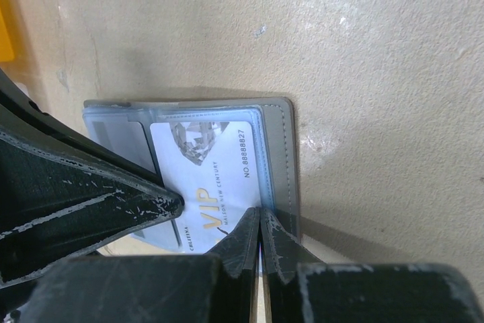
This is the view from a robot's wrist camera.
<question>Can you tell me the distance from the gripper's fingers to the card @ x=206, y=154 (cm)?</question>
<answer>roughly 4.2 cm</answer>
